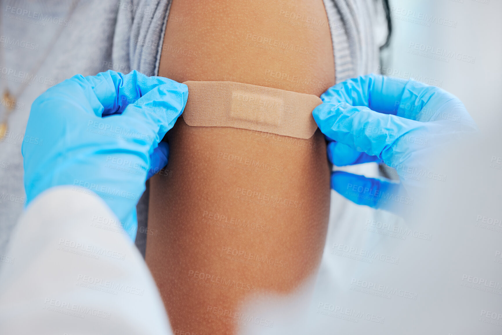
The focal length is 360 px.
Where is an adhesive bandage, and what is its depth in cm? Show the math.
Position in the image: (250, 108)
Edges: (187, 101), (313, 117)
Size in the image = √((313 - 187)² + (117 - 101)²) = 127 px
Physical size ≈ 6.9 cm
Distance = focal length × physical size / size in the image = 360 × 6.9 / 127 = 19.6 cm
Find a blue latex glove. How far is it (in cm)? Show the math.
Position in the image: (103, 137)
Edges: (24, 173), (187, 96)
Size in the image = √((187 - 24)² + (173 - 96)²) = 180 px
Physical size ≈ 9.2 cm
Distance = focal length × physical size / size in the image = 360 × 9.2 / 180 = 18.4 cm
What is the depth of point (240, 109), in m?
0.192
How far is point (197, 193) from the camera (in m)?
0.195
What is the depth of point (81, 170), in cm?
17.0
